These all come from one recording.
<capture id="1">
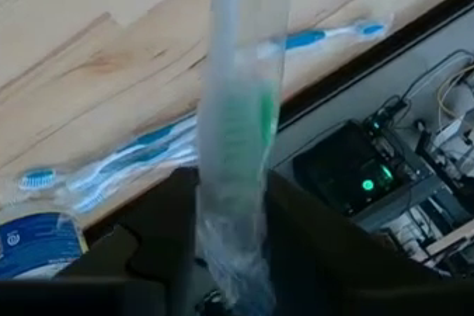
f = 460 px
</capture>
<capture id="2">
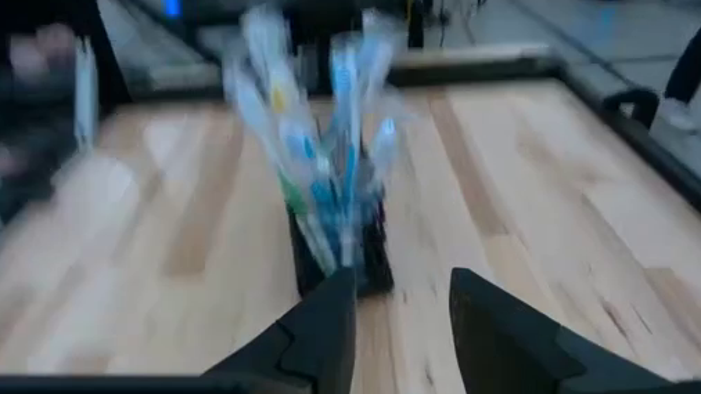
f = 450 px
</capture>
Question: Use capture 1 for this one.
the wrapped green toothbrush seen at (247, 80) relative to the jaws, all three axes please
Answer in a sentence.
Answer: My fingers reach the wrapped green toothbrush seen at (247, 80) once I move 3 mm right, 28 mm up and 4 mm back.

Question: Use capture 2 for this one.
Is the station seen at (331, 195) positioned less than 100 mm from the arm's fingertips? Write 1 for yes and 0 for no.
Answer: 0

